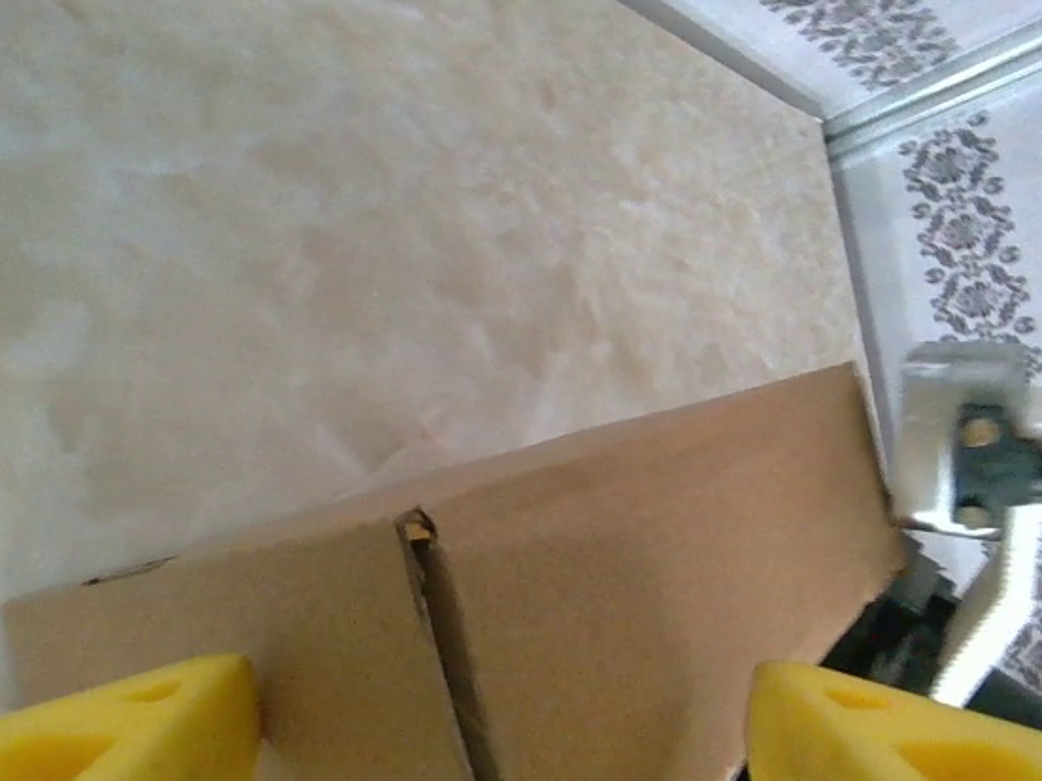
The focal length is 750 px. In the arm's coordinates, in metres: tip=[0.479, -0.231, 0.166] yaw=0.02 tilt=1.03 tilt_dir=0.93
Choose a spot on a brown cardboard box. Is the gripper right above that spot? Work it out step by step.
Brown cardboard box: at (506, 646)
Going straight down, the gripper lands at: (503, 695)
Offset right in the picture ≈ -0.009 m
Offset up in the picture ≈ 0.006 m
Picture right, in the arm's axes = (cos(yaw), sin(yaw)) = (cos(0.02), sin(0.02)) = (1.000, 0.020)
Picture up, in the arm's axes = (-sin(yaw), cos(yaw)) = (-0.020, 1.000)
Move = offset right × picture right + offset up × picture up = -0.009 × (1.000, 0.020) + 0.006 × (-0.020, 1.000) = (-0.009, 0.006) m
Target = tip + move = (0.479, -0.231) + (-0.009, 0.006) = (0.470, -0.225) m
Length of the move = √((-0.009)² + 0.006²) = 0.011 m
Lined up (within 0.02 m)? 0.011 < 0.02, so yes
